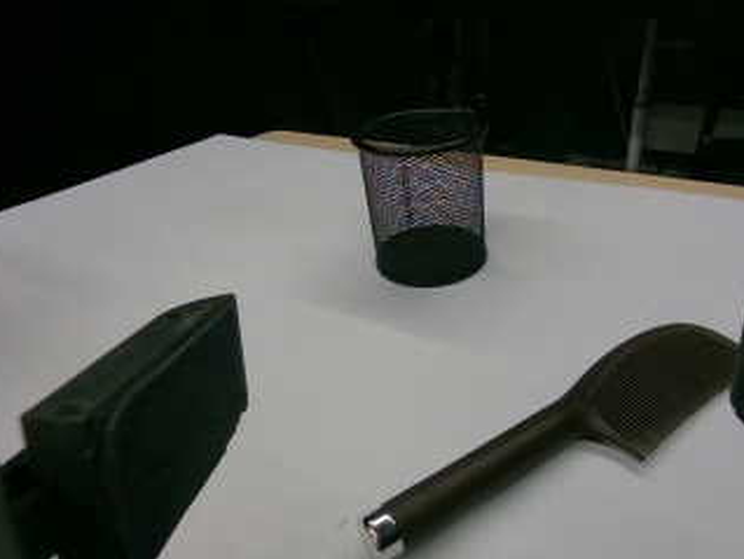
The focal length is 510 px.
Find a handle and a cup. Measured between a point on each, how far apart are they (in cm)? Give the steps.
Handle: at (436, 499), depth ≈ 19.2 cm
Cup: at (429, 174), depth ≈ 30.6 cm
Difference across the image ≈ 14.7 cm
Depth difference = 30.6 − 19.2 = 11.4 cm
Total distance = √(difference across the image² + depth difference²) = √(14.7² + 11.4²) = 18.6 cm
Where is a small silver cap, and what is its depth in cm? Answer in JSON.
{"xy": [377, 529], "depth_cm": 18.2}
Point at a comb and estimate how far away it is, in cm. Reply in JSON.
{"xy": [660, 375], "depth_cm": 25.6}
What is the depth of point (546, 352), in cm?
28.5
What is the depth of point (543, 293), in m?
0.334
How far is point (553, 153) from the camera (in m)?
1.791
